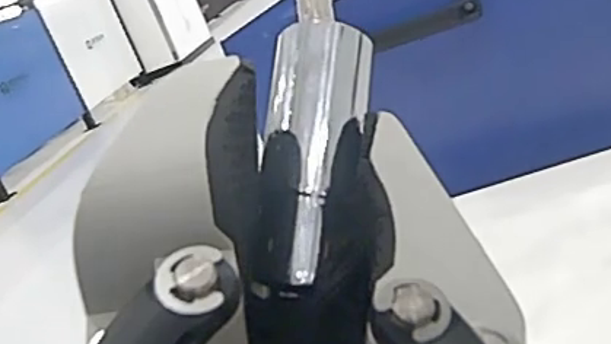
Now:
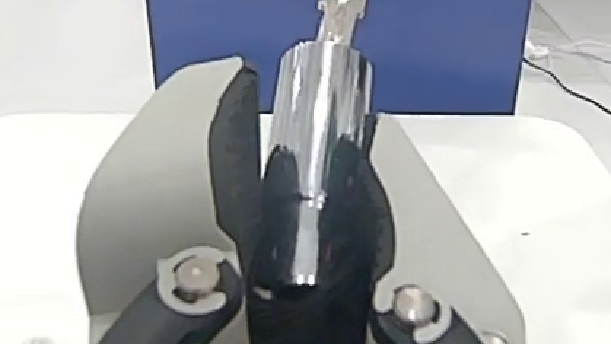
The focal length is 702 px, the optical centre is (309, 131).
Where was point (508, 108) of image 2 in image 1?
out of view
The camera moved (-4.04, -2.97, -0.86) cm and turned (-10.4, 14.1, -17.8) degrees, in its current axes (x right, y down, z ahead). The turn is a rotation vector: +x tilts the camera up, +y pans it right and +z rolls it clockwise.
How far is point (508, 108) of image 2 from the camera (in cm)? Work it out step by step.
In image 1: out of view, so can't triangulate
Estimated depth ~ 75.0 cm
